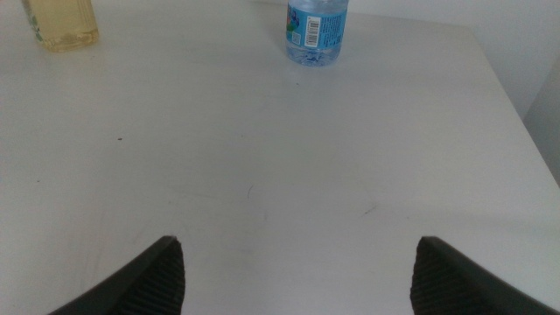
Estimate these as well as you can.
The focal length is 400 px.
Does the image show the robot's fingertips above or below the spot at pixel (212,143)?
below
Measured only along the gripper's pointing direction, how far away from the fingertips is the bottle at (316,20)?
36.0 cm
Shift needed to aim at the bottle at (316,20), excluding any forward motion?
right by 3.2 cm; up by 6.1 cm
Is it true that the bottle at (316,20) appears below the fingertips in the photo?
no
